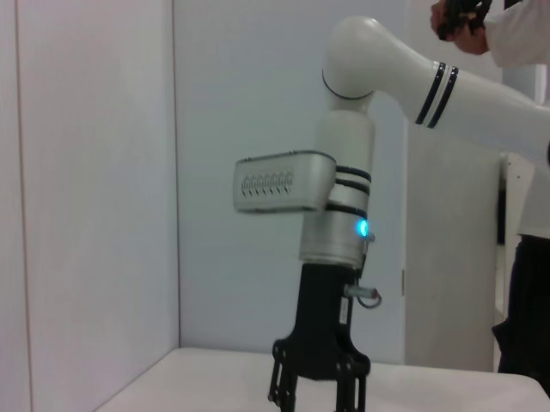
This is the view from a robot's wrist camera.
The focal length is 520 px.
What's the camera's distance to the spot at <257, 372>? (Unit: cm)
~83.2 cm.

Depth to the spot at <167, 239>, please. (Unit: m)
~0.896 m.

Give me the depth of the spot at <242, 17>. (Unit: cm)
~87.6 cm.

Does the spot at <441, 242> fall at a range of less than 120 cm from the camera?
No.

